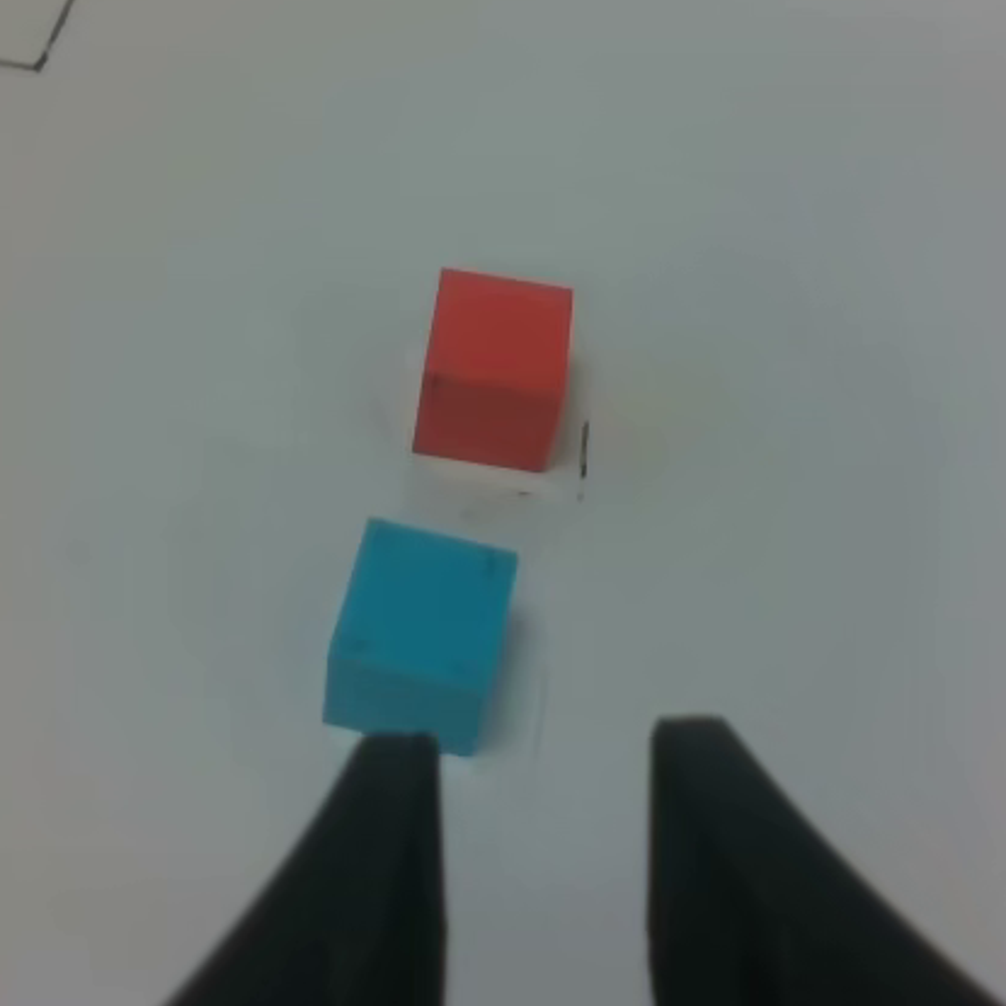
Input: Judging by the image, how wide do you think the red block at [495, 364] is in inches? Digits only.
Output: 1.5
